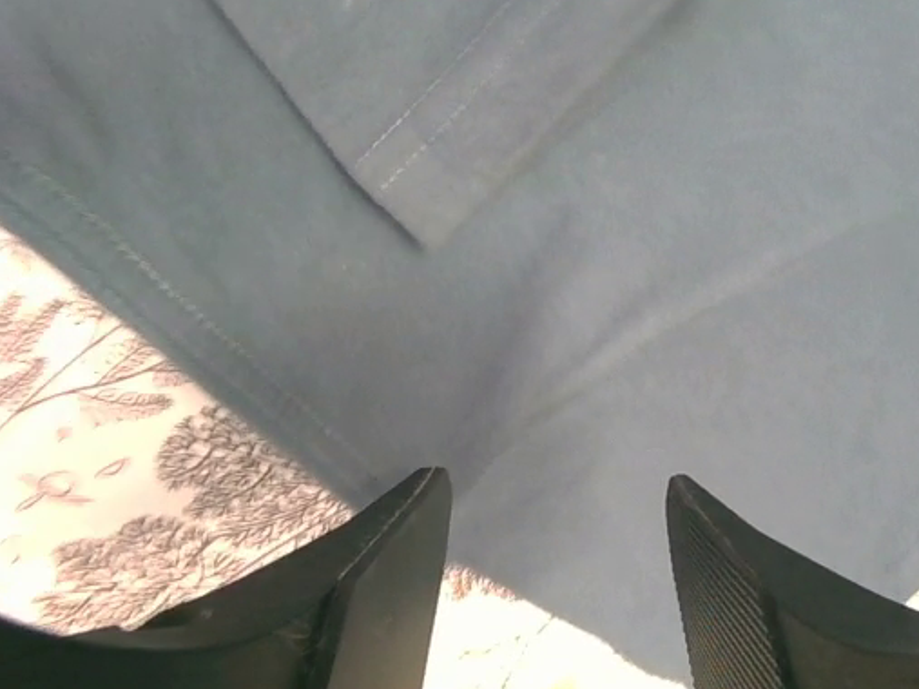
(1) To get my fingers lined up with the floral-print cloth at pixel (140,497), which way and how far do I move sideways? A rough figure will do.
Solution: left 0.09 m
